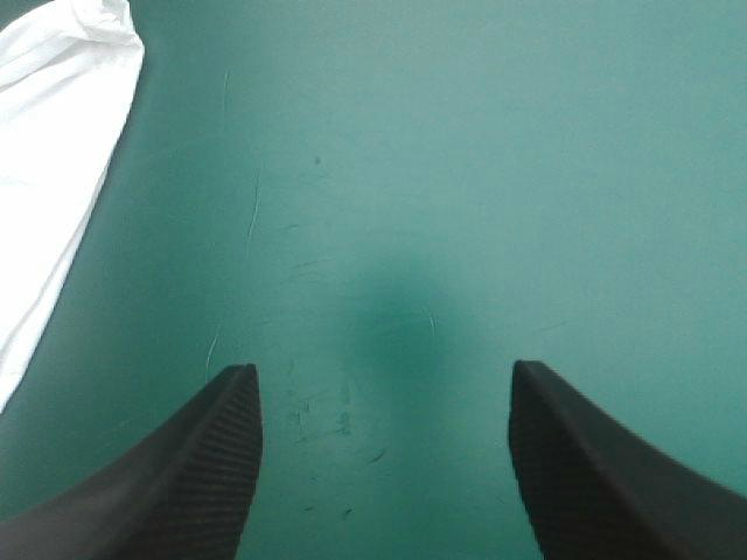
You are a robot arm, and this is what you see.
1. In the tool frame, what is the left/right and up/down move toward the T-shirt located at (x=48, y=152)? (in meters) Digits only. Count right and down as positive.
-0.172, -0.015
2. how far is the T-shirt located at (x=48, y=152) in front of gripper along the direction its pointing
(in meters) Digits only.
0.202
